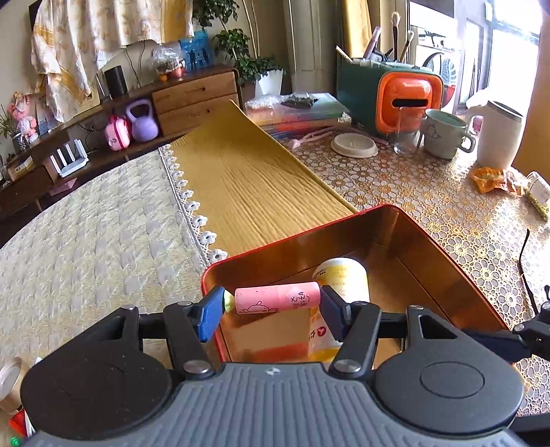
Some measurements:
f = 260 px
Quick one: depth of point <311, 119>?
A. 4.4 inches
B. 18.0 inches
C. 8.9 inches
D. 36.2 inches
B

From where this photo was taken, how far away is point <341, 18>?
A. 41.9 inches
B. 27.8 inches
A

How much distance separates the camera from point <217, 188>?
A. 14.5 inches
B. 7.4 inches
A

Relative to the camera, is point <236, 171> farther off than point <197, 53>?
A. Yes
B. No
B

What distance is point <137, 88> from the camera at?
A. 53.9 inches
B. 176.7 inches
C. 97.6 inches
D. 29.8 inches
A

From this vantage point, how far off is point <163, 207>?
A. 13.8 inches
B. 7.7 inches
A

